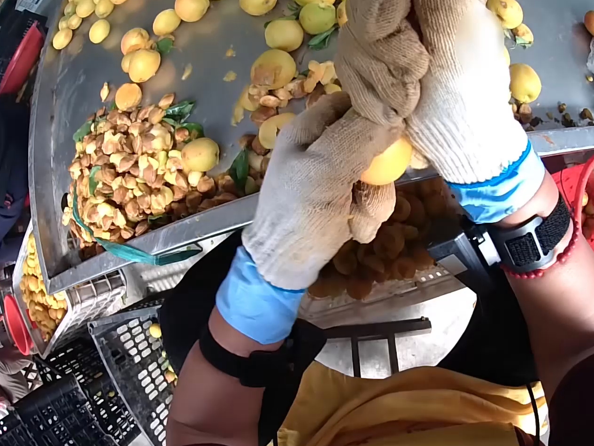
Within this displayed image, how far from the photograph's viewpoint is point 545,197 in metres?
0.121

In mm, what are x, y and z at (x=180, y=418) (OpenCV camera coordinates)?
(-113, 172, 204)

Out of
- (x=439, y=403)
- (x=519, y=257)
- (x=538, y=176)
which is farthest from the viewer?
(x=439, y=403)

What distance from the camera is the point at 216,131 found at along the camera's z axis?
34.7 cm

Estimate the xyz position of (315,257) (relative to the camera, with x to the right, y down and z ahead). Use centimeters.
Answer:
(1.1, 2.2, 18.0)

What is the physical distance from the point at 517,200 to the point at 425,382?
0.840ft

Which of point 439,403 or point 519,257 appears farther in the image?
point 439,403

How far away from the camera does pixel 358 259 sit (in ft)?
1.767

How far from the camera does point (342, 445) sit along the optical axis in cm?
26.2

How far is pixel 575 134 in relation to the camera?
196 millimetres

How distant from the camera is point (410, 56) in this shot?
0.320ft

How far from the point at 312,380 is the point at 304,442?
0.285 feet

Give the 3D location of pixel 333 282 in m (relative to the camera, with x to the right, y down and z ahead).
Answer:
(0.072, 0.119, 0.566)

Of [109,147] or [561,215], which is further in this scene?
[109,147]

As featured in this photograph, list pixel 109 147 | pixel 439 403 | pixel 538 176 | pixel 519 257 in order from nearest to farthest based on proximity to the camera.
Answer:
1. pixel 538 176
2. pixel 519 257
3. pixel 439 403
4. pixel 109 147

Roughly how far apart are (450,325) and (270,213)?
70.2cm

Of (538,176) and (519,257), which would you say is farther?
(519,257)

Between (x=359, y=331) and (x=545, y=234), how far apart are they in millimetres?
639

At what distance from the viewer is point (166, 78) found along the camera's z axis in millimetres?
366

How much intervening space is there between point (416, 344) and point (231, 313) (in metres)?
0.689

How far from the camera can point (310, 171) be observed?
155mm

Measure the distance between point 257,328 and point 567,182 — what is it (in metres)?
0.687

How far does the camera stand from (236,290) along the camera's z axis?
18.4cm
